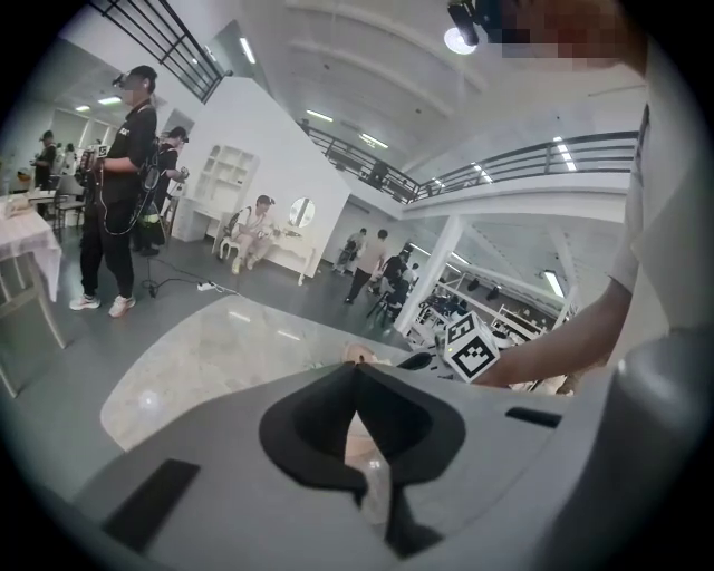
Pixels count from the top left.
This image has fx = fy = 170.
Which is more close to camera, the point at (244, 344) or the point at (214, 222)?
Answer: The point at (244, 344), I think.
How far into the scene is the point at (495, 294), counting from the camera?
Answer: It's about 2.13 metres away.
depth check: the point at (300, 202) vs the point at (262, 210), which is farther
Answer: The point at (300, 202).
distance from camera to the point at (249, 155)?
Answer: Around 2.36 metres.
